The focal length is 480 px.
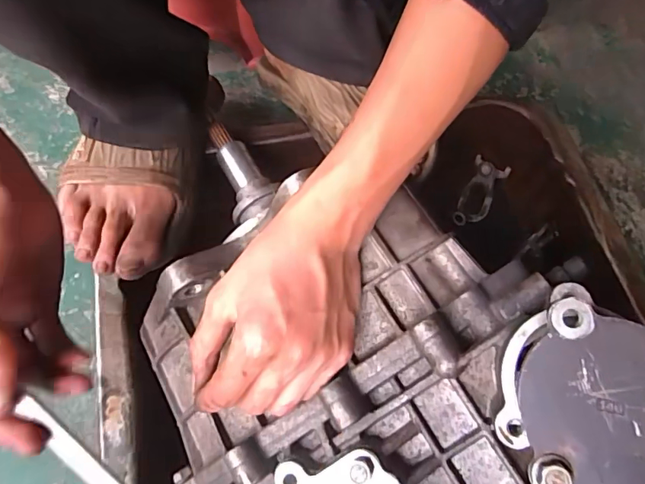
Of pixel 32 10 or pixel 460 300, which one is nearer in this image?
pixel 32 10

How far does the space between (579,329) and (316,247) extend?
5.32 inches

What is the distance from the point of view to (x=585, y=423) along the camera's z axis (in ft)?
0.694

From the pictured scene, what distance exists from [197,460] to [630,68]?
663 millimetres

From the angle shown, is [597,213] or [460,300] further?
[597,213]

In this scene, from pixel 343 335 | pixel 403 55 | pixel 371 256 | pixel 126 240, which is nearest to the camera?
pixel 403 55

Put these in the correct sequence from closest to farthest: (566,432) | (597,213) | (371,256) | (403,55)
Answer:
1. (566,432)
2. (403,55)
3. (371,256)
4. (597,213)

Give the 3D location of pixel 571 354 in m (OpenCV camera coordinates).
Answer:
(0.113, 0.050, 0.215)

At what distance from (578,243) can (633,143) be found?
0.224m

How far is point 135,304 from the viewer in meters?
0.387

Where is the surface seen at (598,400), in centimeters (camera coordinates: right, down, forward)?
(12.1, 6.9, 21.0)

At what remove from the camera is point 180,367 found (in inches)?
13.35

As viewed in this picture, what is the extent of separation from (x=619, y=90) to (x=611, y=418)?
517 millimetres

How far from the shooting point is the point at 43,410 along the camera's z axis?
0.850 ft

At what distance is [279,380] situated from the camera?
0.848ft

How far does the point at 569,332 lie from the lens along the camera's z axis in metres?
0.215

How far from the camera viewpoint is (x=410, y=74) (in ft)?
0.783

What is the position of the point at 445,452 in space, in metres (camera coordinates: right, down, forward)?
(0.070, 0.118, 0.277)

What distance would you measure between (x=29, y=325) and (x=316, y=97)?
26.4 cm

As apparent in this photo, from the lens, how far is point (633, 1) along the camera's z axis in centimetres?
63.5

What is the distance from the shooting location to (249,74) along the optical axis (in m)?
0.584

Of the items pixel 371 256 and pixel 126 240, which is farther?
pixel 126 240

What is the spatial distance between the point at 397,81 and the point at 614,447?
0.196 m
